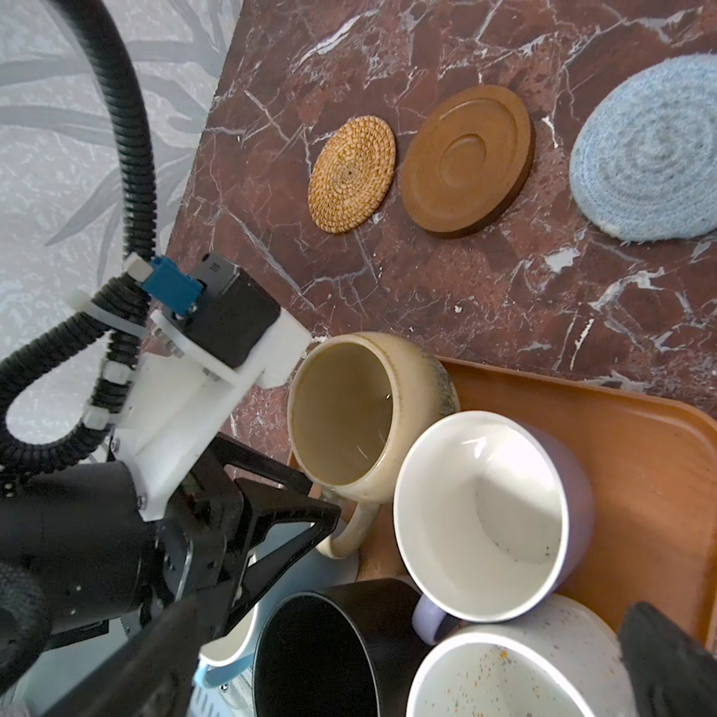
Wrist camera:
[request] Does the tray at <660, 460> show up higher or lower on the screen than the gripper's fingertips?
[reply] The tray at <660, 460> is higher in the picture.
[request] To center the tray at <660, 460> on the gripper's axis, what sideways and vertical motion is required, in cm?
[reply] Shift 14.1 centimetres right and 5.3 centimetres down.
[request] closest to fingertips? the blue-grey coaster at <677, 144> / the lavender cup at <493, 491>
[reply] Should be the lavender cup.
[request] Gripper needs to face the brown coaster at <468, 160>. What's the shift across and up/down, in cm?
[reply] Slide 5.3 centimetres right and 8.1 centimetres up.
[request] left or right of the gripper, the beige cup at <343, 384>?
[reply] Left.
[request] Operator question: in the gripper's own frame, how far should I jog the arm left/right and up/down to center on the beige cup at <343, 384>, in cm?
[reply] Go 3.7 centimetres left and 4.1 centimetres down.
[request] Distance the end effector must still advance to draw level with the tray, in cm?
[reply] I'd say 12.3 centimetres.
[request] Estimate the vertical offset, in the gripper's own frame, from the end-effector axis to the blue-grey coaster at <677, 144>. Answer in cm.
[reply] It's 9.0 centimetres up in the gripper's frame.
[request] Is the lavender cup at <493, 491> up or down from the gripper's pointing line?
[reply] Move the gripper down.
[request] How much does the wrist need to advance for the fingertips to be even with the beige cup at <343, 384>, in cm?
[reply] Close to 18.5 centimetres.
